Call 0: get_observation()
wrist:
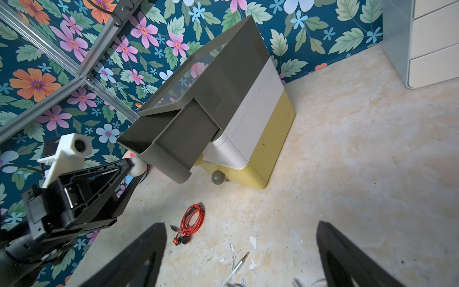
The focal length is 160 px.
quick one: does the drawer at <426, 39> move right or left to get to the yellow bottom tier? left
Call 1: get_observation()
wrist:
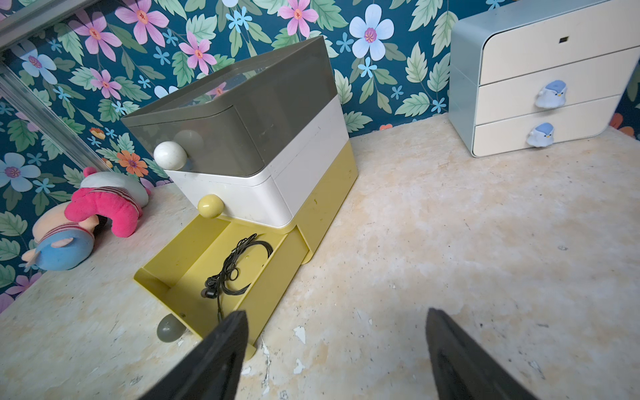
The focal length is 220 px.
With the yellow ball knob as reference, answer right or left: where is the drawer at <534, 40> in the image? right
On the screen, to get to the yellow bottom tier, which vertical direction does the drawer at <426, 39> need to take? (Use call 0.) down
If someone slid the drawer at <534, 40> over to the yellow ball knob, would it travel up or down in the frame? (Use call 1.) down
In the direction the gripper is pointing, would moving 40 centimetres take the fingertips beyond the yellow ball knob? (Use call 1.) Yes.
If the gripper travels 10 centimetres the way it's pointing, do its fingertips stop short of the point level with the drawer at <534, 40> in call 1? Yes.
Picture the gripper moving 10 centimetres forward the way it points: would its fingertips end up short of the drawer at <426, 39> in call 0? Yes.
